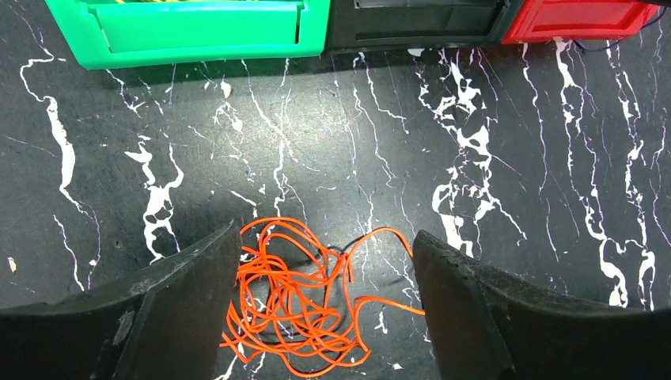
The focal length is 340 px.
**Question:** If air were blown at the green bin at (129,35) from the photo's middle outward, which way would the green bin at (129,35) be pushed, left or right?
**Answer:** left

**Question:** If the two vertical halves of the frame changed places, would the green bin at (129,35) be found to the right of the centre line?
**Answer:** yes

